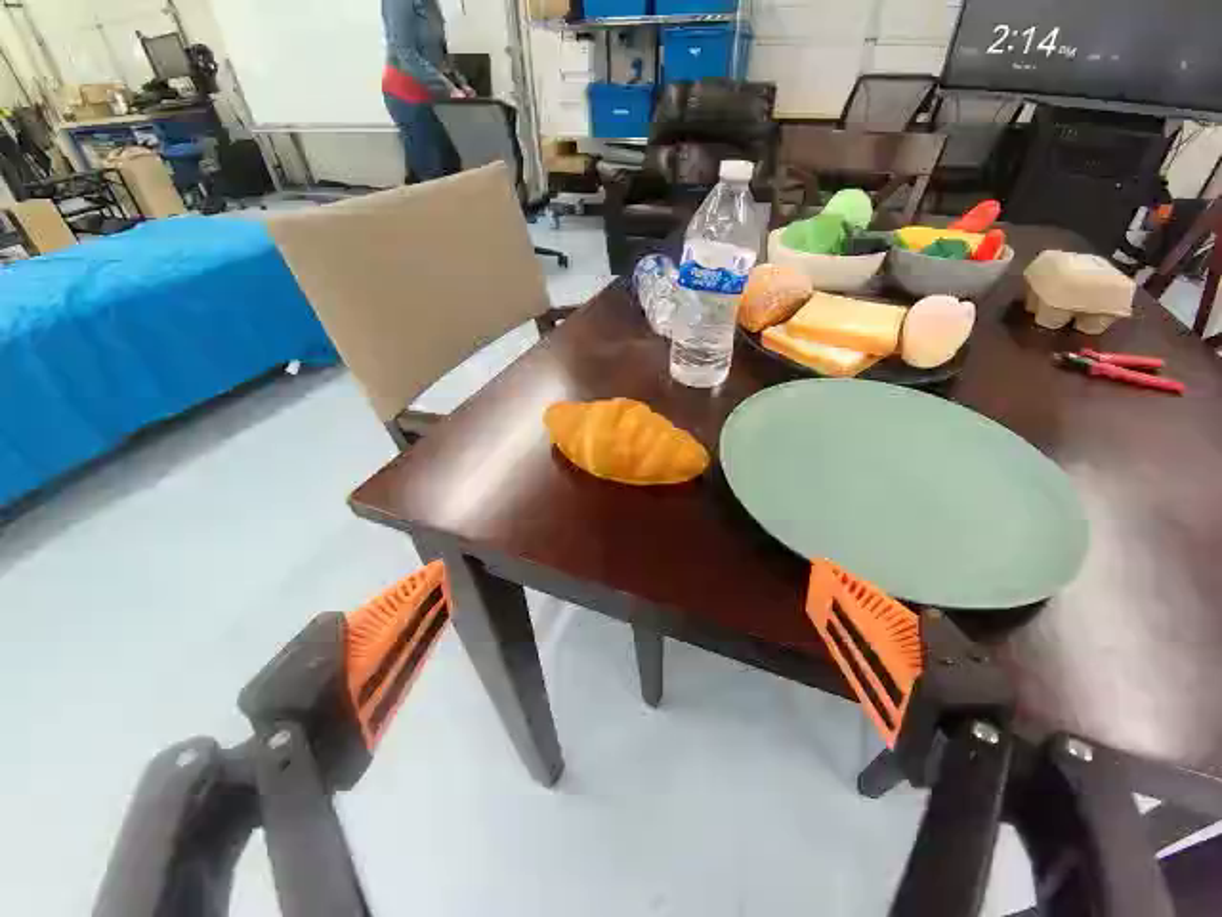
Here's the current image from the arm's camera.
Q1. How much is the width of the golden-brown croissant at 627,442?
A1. Approx. 7 centimeters

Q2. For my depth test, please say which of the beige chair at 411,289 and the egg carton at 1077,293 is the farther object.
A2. The beige chair

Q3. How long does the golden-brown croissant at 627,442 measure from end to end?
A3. Approx. 12 centimeters

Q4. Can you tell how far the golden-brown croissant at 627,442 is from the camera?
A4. Approx. 35 centimeters

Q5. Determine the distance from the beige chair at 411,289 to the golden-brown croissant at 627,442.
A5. Approx. 59 centimeters

